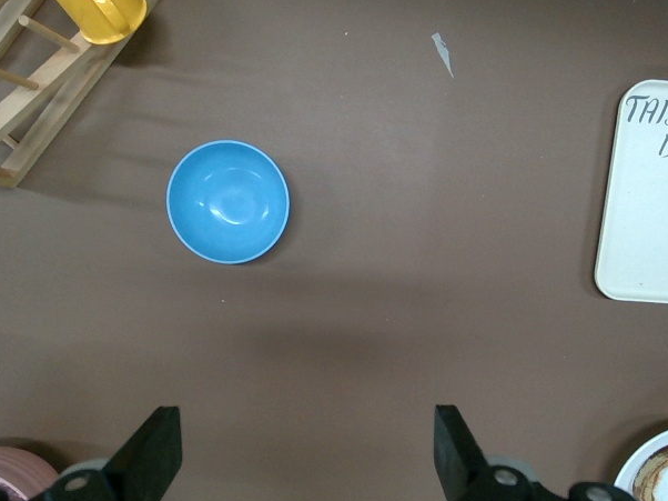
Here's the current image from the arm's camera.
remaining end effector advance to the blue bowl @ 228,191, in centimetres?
Around 35.2 centimetres forward.
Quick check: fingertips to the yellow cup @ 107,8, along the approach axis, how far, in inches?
10.2 inches ahead.
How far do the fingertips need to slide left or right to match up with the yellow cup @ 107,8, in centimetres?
Maybe 20.5 centimetres left.
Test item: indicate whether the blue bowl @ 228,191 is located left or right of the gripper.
Hmm, left.
